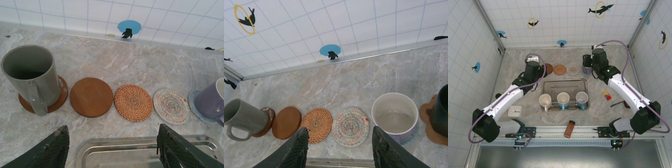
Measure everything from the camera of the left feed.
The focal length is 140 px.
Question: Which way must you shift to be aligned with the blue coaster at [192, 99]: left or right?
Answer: Right.

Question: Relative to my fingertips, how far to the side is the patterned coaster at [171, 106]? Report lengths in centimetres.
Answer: Right 16.4 centimetres.

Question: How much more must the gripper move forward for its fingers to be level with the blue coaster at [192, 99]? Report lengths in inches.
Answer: 10.7 inches.

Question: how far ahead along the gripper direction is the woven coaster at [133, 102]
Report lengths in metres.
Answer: 0.232 metres.

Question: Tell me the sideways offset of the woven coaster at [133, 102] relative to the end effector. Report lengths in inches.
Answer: Right 2.2 inches.

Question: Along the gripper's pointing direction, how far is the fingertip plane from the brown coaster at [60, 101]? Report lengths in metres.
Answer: 0.197 metres.

